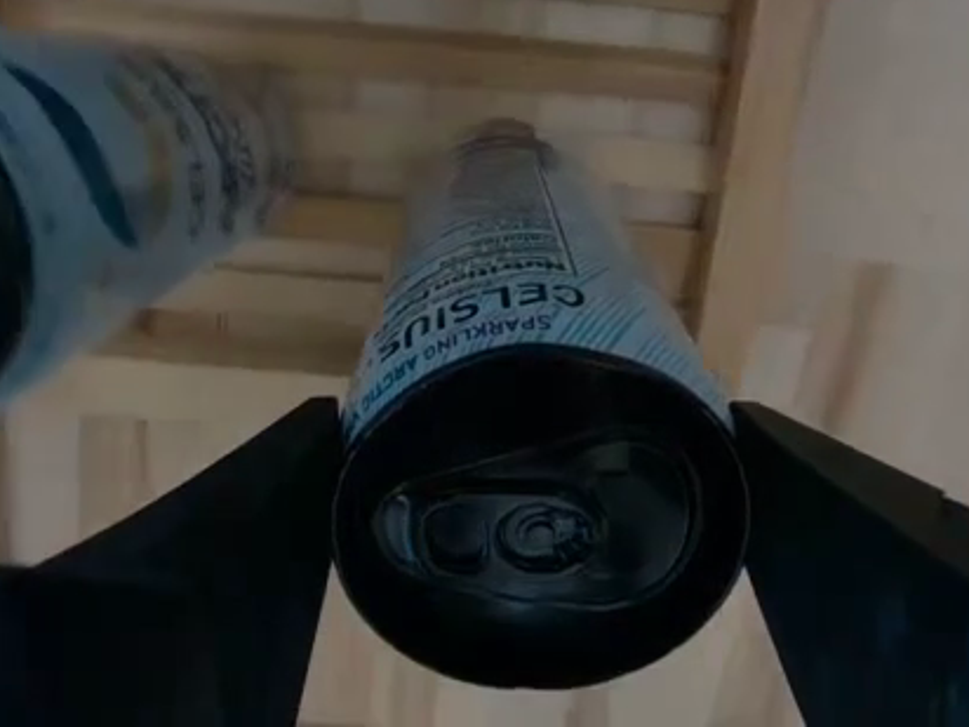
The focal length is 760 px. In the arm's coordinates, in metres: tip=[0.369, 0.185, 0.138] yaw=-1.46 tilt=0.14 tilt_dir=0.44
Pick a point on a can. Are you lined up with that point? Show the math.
Can: pixel (542, 499)
Going straight down, the gripper lands at: (553, 443)
Gap right in the image ≈ -0.002 m
Gap up in the image ≈ -0.002 m
Image right, in the arm's axes = (cos(yaw), sin(yaw)) = (cos(-1.46), sin(-1.46)) = (0.111, -0.994)
Image up, in the arm's axes = (-sin(yaw), cos(yaw)) = (0.994, 0.111)
Move = gap right · image right + gap up · image up = -0.002 · (0.111, -0.994) + (-0.002) · (0.994, 0.111) = (-0.002, 0.002) m
Target = tip + move = (0.369, 0.185) + (-0.002, 0.002) = (0.367, 0.187) m
Length of the move = √((-0.002)² + 0.002²) = 0.003 m
Lined up (within 0.02 m)? 0.003 < 0.02, so yes
